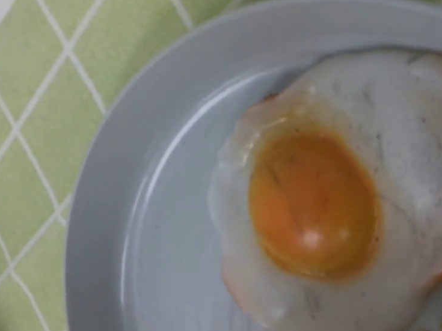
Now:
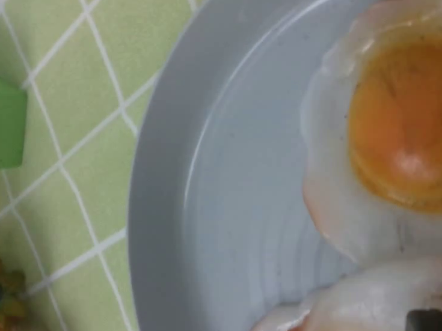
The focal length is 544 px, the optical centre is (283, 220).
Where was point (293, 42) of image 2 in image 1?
[194, 141]
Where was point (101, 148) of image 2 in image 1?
[46, 250]
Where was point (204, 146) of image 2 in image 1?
[134, 240]
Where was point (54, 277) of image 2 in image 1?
out of view
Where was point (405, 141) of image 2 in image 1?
[296, 222]
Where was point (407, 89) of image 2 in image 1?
[291, 176]
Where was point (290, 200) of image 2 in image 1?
[216, 282]
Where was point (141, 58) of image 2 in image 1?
[69, 165]
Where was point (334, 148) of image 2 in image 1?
[243, 232]
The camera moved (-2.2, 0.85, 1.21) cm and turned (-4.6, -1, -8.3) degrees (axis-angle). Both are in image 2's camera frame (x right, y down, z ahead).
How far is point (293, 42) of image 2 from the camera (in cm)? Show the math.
Same point in image 1: (194, 141)
Lens distortion: small
Corrected for the turn = (194, 141) rotated by (4.6, 1, 8.3) degrees = (218, 85)
Parallax in x = 218 - 293 = -75 px
Pixels from centre = 218 - 283 = -65 px
Depth = (focal length * move right - pixels from centre * move ahead) / parallax = (544 * (-2.2) - (-65) * 1.21) / (-75) = (-1196.8 - (-78.65)) / (-75) = -1118.15 / (-75) = 14.9 cm
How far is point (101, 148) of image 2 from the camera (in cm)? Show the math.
Same point in image 1: (46, 250)
Lens distortion: small
Corrected for the turn = (46, 250) rotated by (4.6, 1, 8.3) degrees = (58, 173)
Parallax in x = 58 - 101 = -43 px
Pixels from centre = 58 - 283 = -225 px
Depth = (focal length * move right - pixels from centre * move ahead) / parallax = (544 * (-2.2) - (-225) * 1.21) / (-43) = (-1196.8 - (-272.25)) / (-43) = -924.55 / (-43) = 21.5 cm
